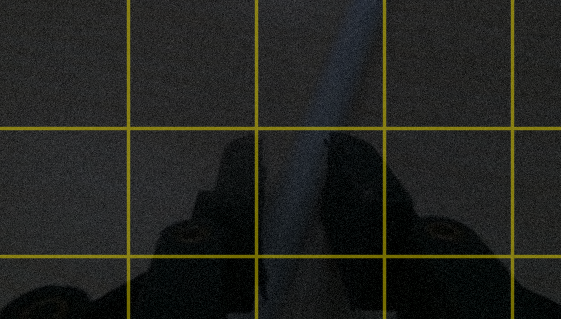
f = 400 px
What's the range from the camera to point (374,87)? 13.1 cm
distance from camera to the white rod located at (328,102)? 12.4 cm
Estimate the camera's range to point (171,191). 11.6 cm
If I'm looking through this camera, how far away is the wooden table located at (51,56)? 13.3 cm
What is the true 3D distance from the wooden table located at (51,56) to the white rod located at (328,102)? 9.6 cm
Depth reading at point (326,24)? 14.1 cm
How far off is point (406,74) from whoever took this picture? 13.4 cm
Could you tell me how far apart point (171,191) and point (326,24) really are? 7.8 cm
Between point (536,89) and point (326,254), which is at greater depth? point (536,89)
